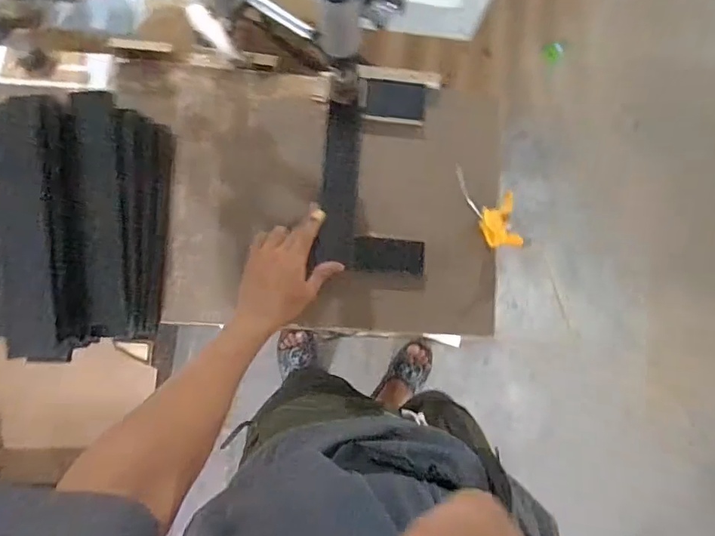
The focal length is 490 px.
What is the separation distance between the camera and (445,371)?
1.639 metres

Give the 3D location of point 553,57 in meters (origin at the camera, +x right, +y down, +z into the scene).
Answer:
(0.679, -0.729, 1.634)

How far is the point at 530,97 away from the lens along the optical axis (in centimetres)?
170.3

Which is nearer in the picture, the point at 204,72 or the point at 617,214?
the point at 204,72

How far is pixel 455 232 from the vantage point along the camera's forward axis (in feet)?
2.606

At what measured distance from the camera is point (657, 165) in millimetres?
1856

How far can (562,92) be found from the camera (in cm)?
164.2

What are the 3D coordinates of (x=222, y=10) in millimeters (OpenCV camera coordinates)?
(-163, -314, 600)

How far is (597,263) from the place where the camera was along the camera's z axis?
1732 mm

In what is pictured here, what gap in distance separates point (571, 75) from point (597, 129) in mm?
219

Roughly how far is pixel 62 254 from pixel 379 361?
1.118 metres

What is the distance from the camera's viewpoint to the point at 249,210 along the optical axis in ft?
2.480

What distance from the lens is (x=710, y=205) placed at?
1819mm

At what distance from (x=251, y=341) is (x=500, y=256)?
111.1cm

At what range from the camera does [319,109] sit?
2.402ft

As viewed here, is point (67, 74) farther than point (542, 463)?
No

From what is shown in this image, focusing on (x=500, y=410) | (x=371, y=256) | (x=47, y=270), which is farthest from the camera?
(x=500, y=410)

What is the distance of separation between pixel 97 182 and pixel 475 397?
1315mm

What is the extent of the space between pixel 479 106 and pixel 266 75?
330 millimetres

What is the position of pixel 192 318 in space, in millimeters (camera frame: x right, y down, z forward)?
(-234, 72, 719)

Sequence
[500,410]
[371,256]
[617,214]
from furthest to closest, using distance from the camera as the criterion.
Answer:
[617,214]
[500,410]
[371,256]

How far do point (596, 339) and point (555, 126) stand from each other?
786 millimetres
